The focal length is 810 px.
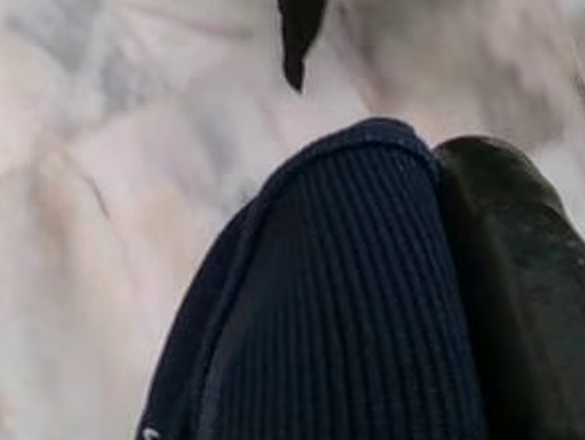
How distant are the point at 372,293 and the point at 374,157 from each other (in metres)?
0.017

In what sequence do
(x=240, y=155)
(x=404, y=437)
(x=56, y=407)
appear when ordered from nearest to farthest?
(x=404, y=437) < (x=56, y=407) < (x=240, y=155)

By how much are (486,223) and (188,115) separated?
83.8cm

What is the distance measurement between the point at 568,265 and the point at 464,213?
0.036 feet

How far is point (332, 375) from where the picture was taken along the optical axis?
2.40 inches

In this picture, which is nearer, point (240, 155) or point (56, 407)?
point (56, 407)

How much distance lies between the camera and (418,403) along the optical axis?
2.35 inches

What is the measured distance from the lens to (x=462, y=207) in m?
0.077

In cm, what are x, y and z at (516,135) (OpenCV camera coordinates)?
(26.4, -10.0, 95.3)

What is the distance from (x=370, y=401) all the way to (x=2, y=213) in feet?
2.655

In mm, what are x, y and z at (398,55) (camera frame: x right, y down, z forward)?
(128, -199, 978)

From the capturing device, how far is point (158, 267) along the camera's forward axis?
0.814m

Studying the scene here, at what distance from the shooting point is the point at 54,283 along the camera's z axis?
2.589ft

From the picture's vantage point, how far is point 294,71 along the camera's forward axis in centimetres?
86.1

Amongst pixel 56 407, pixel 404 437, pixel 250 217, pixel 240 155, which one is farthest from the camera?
pixel 240 155

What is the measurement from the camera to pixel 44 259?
31.45 inches

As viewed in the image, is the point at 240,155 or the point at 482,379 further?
the point at 240,155

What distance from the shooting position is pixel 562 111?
38.62 inches

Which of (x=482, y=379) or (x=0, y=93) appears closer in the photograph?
(x=482, y=379)

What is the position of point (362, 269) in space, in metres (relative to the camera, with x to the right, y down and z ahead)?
(0.006, 0.004, 0.065)

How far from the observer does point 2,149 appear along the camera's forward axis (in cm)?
84.2
